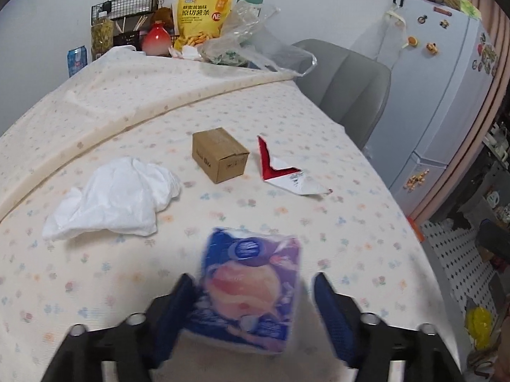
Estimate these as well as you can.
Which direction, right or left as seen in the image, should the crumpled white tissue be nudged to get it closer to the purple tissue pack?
right
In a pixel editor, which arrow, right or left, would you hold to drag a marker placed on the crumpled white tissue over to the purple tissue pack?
right
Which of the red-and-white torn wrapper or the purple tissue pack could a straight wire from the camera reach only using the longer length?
the red-and-white torn wrapper
